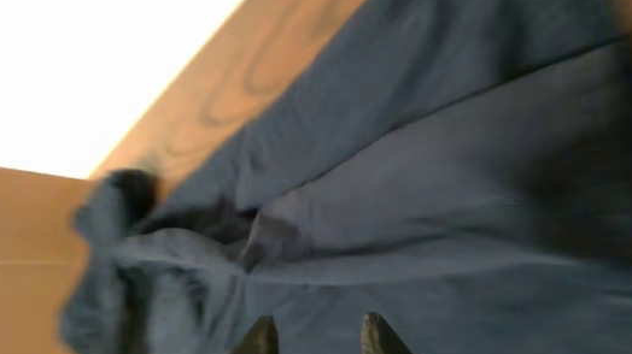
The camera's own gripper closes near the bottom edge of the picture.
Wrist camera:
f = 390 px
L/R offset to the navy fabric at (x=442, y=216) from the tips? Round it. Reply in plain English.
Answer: Compared with the fingertips, the navy fabric at (x=442, y=216) sits off to the side by 0.06 m right.
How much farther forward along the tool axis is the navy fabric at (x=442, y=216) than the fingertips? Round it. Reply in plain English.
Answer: To be level with the navy fabric at (x=442, y=216), the gripper must still advance 0.09 m.
